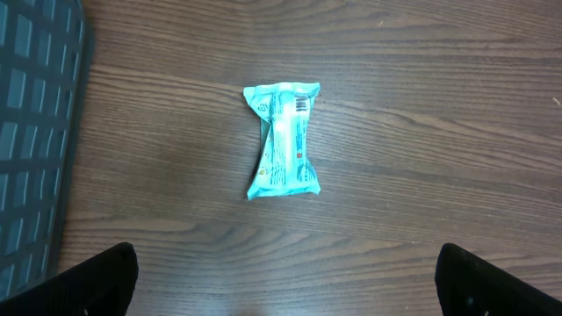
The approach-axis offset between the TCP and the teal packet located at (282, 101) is 22.9 centimeters.
